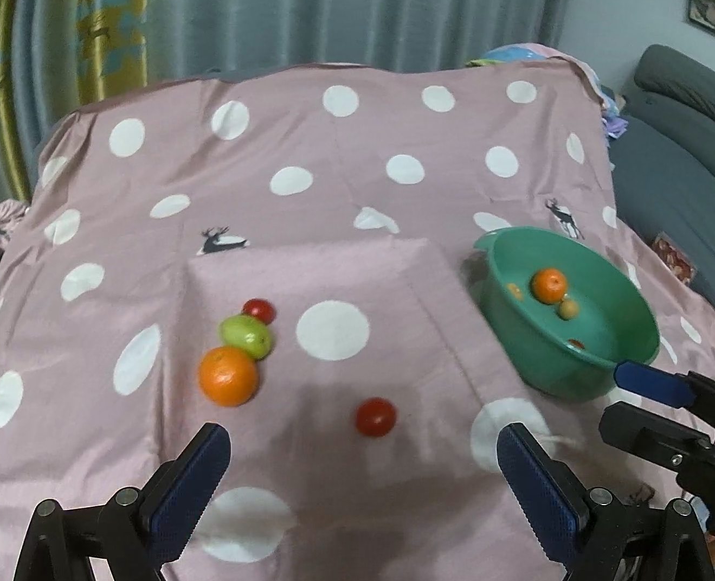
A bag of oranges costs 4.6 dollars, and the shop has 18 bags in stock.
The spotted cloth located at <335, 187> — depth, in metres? 0.516 m
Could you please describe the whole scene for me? A pinkish cloth is draped over a surface, with a few small red, green and orange fruit-like items lying on it. A green bowl on the right holds more small round items, and dark gripper parts reach in from the bottom and right edges. Curtains hang in the background, with a dark sofa at the right.
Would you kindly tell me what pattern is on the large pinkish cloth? White spots and some dark deer
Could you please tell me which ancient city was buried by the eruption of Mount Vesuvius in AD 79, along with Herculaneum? Pompeii
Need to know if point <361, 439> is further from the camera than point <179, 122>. no
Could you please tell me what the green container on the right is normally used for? It is normally used for holding or washing things such as food.
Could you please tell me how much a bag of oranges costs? 4.6 dollars
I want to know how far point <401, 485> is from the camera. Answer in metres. 0.201 m
